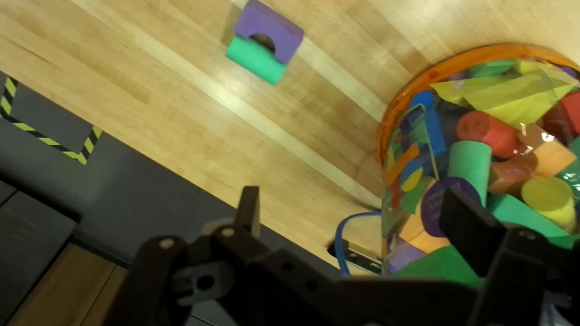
**I need the width of the green block @ (x=256, y=59).**
0.034m

**How long do you think the green block @ (x=256, y=59) is?**
0.073m

**Which object, the purple block @ (x=274, y=24) or the wooden table @ (x=158, y=113), has more distance to the camera?**
the wooden table

